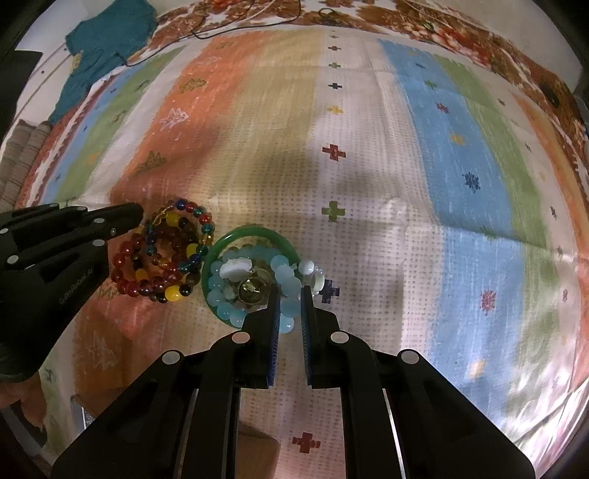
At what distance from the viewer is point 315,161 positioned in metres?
0.174

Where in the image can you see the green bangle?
(254,234)

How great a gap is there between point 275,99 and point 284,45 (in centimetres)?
15.8

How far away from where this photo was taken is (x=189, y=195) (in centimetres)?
17.6

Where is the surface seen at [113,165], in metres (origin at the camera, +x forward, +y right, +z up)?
(0.201, -0.220, 0.092)

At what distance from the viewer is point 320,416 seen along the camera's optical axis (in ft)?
0.384

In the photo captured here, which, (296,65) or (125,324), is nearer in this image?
(125,324)

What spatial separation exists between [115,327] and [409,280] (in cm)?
24.0

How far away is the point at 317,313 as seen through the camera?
94mm

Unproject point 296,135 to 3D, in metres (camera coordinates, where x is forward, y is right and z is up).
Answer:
(0.187, 0.003, 0.094)

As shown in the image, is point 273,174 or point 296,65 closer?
point 273,174

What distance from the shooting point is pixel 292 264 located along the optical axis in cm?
14.5

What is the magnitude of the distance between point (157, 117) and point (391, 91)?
11.52 inches

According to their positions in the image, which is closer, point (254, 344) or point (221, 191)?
point (254, 344)

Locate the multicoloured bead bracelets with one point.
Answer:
(162, 254)

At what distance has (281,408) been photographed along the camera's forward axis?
0.122 m

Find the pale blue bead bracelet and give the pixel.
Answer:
[287,280]

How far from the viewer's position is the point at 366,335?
0.434ft

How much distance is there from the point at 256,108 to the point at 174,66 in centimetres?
24.9

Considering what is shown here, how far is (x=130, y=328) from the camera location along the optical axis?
0.144m
